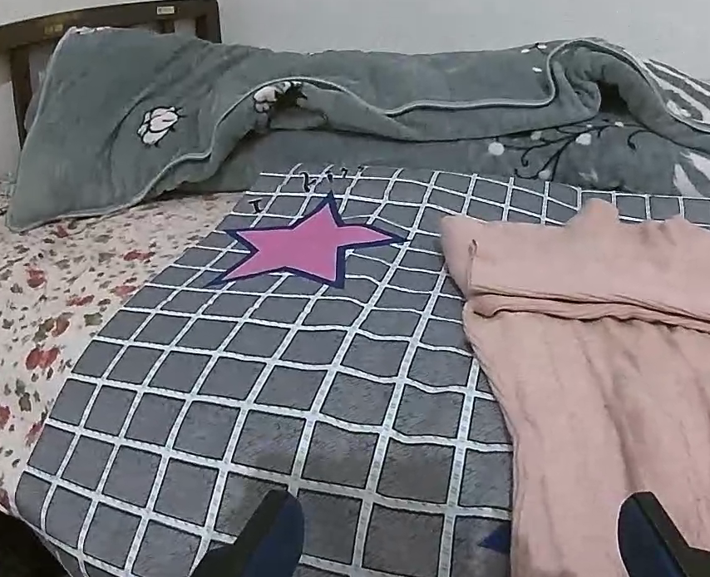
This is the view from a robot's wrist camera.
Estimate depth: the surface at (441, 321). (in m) about 0.357 m
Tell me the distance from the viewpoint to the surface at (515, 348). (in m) about 0.304 m
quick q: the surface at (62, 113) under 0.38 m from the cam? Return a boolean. false
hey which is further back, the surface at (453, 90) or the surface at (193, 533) the surface at (453, 90)
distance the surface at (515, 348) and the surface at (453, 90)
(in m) about 0.459 m
